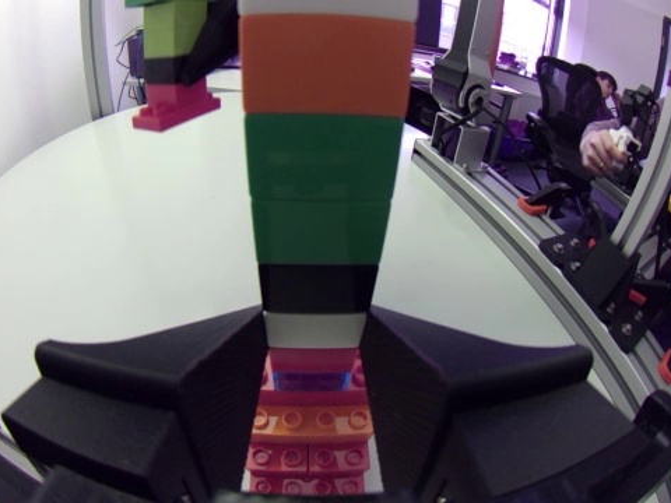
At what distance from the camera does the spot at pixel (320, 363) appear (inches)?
Roughly 4.4 in

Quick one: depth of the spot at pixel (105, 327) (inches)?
Roughly 8.4 in

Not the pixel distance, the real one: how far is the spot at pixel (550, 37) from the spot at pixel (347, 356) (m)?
Roughly 4.285 m

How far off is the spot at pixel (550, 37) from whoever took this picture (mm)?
Roughly 2447 mm

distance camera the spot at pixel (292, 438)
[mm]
Roughly 125 mm

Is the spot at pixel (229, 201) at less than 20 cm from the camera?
No

